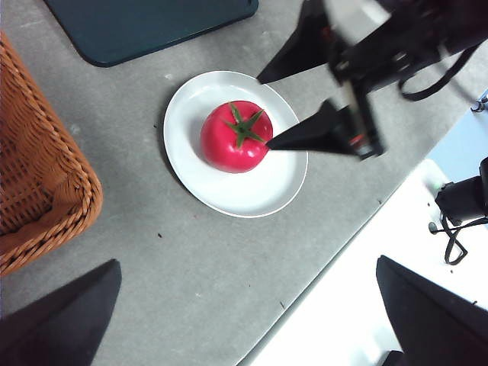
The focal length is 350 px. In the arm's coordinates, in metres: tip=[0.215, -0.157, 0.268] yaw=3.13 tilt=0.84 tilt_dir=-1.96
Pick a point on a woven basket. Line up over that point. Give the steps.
Woven basket: pixel (49, 184)
Where the gripper would land: (154, 308)
Gap right in the image ≈ -0.105 m
Gap up in the image ≈ 0.100 m
Image right, in the arm's axes = (cos(yaw), sin(yaw)) = (cos(3.13), sin(3.13)) = (-1.000, 0.012)
Image up, in the arm's axes = (-sin(yaw), cos(yaw)) = (-0.012, -1.000)
Move = gap right * image right + gap up * image up = -0.105 * (-1.000, 0.012) + 0.100 * (-0.012, -1.000) = (0.104, -0.101) m
New position = tip + move = (0.215, -0.157) + (0.104, -0.101) = (0.319, -0.258) m
Distance to move = sqrt(0.104^2 + (-0.101)^2) = 0.145 m
Already lined up (within 0.02 m)? 0.145 >= 0.02, so no
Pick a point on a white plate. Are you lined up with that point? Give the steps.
White plate: pixel (258, 192)
Where the gripper would land: (154, 308)
Gap right in the image ≈ 0.107 m
Gap up in the image ≈ 0.134 m
Image right, in the arm's axes = (cos(yaw), sin(yaw)) = (cos(3.13), sin(3.13)) = (-1.000, 0.012)
Image up, in the arm's axes = (-sin(yaw), cos(yaw)) = (-0.012, -1.000)
Move = gap right * image right + gap up * image up = 0.107 * (-1.000, 0.012) + 0.134 * (-0.012, -1.000) = (-0.109, -0.133) m
New position = tip + move = (0.215, -0.157) + (-0.109, -0.133) = (0.106, -0.290) m
Distance to move = sqrt((-0.109)^2 + (-0.133)^2) = 0.172 m
Lined up (within 0.02 m)? 0.172 >= 0.02, so no
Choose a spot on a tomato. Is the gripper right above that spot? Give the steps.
Tomato: pixel (236, 133)
Where the gripper would land: (154, 308)
Gap right in the image ≈ 0.056 m
Gap up in the image ≈ 0.168 m
Image right, in the arm's axes = (cos(yaw), sin(yaw)) = (cos(3.13), sin(3.13)) = (-1.000, 0.012)
Image up, in the arm's axes = (-sin(yaw), cos(yaw)) = (-0.012, -1.000)
Move = gap right * image right + gap up * image up = 0.056 * (-1.000, 0.012) + 0.168 * (-0.012, -1.000) = (-0.058, -0.167) m
New position = tip + move = (0.215, -0.157) + (-0.058, -0.167) = (0.157, -0.324) m
Distance to move = sqrt((-0.058)^2 + (-0.167)^2) = 0.177 m
Lined up (within 0.02 m)? 0.177 >= 0.02, so no
